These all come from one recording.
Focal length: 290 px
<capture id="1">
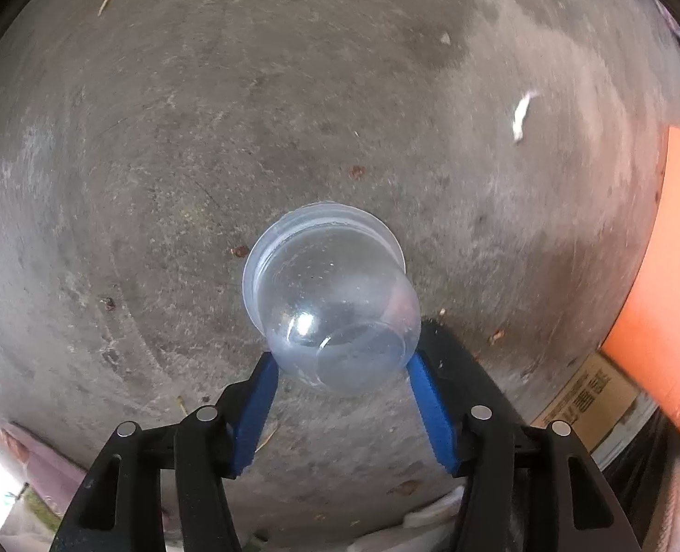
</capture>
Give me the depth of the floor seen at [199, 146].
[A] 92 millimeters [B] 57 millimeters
[A]
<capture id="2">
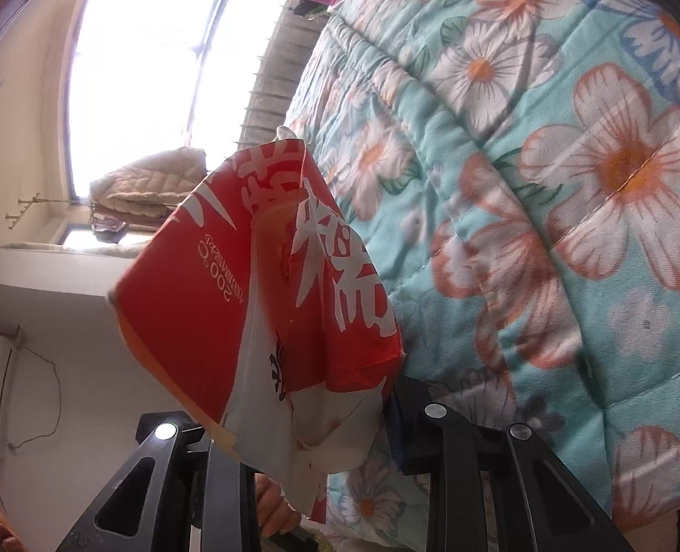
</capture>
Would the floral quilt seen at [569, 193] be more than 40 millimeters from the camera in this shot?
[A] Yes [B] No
[A]
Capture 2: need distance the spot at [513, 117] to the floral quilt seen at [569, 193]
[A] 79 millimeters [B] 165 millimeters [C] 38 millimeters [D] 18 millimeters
[C]
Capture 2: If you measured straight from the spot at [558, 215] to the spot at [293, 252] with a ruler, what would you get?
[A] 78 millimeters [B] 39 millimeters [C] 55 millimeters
[A]
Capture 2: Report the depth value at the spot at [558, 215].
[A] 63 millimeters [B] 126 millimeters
[A]
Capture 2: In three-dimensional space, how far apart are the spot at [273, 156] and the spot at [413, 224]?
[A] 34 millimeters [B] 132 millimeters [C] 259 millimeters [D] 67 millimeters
[D]
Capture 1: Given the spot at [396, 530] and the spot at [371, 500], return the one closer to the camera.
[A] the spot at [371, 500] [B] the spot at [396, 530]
[A]
